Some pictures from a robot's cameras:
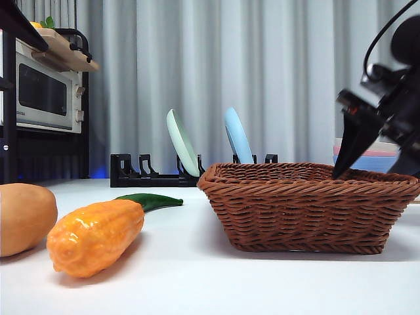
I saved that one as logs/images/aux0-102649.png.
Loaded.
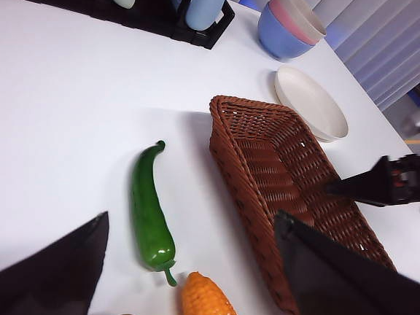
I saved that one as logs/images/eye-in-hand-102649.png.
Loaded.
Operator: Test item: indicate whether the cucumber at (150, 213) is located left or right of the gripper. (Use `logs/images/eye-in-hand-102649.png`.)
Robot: left
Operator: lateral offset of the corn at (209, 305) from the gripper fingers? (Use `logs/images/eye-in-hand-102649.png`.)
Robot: right 0.014 m
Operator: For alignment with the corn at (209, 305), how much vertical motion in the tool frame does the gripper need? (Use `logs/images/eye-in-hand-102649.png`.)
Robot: down 0.139 m
